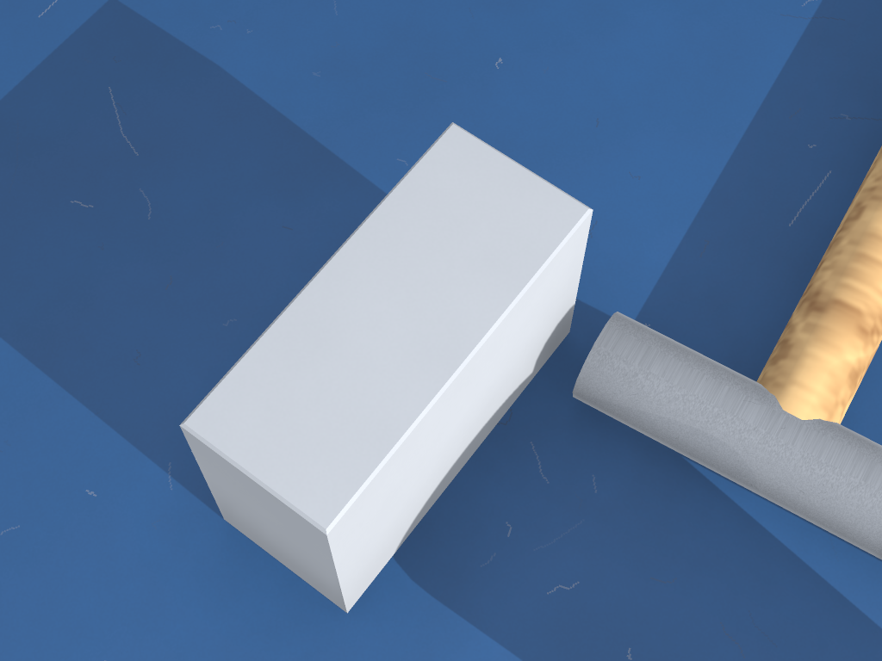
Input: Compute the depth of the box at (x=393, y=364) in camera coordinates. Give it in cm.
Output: 31.3 centimeters
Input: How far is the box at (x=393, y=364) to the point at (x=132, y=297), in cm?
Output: 12.0 centimeters
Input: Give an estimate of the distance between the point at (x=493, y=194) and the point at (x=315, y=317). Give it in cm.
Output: 5.4 centimeters
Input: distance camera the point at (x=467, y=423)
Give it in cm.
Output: 35.0 centimeters
